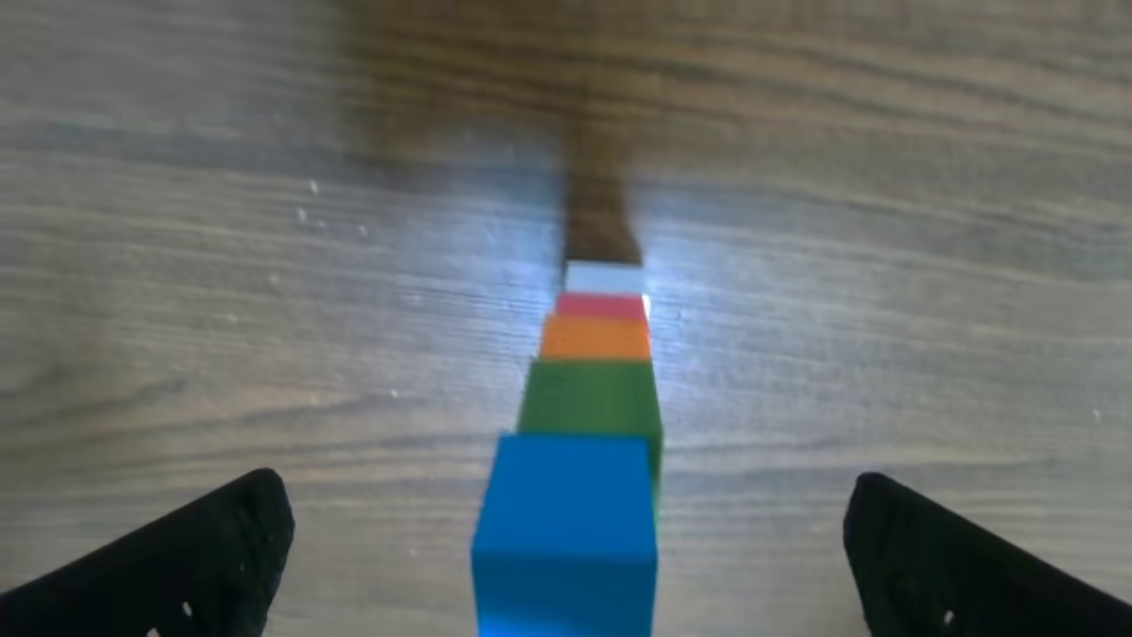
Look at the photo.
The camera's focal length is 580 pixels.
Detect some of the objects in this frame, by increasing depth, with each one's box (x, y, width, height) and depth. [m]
orange block: [539, 313, 112, 48]; 0.138 m
red block: [555, 292, 92, 30]; 0.163 m
blue block: [564, 260, 82, 35]; 0.187 m

